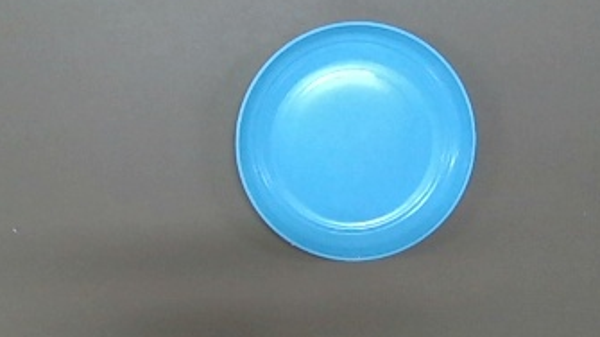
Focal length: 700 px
the blue plate at x=355, y=140 - width (millimeters) = 196
